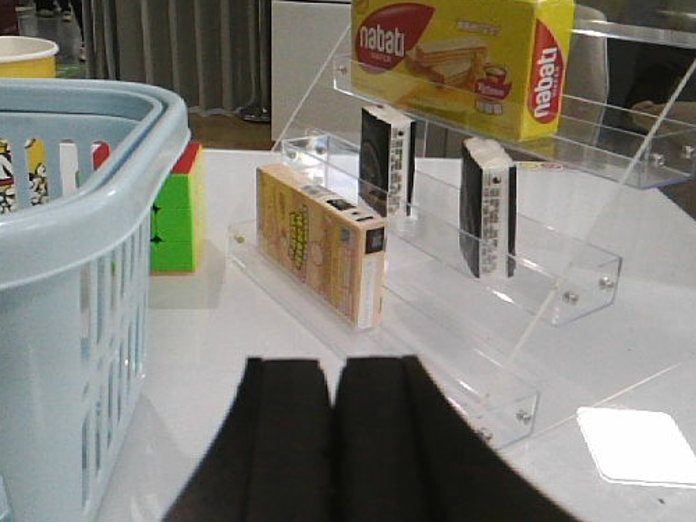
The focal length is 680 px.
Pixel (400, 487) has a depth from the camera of 8.7 centimeters.
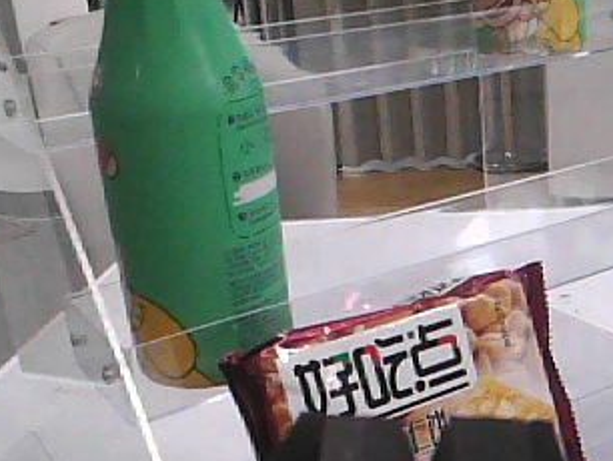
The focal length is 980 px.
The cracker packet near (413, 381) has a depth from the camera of 37.3 centimeters.
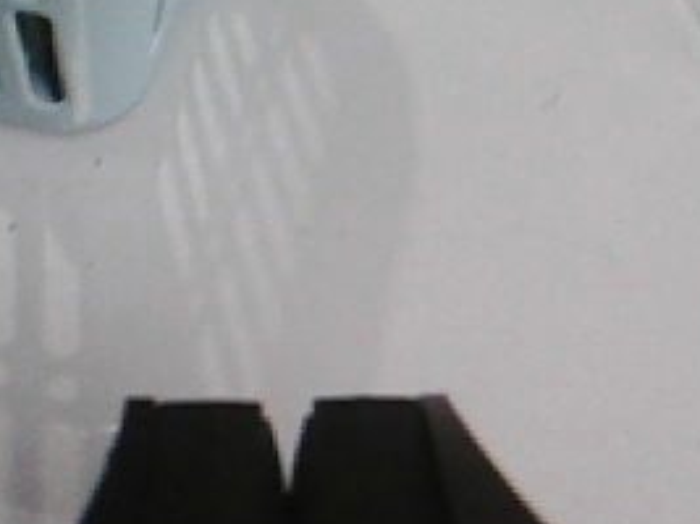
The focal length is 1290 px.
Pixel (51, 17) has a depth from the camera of 32.4 centimeters.
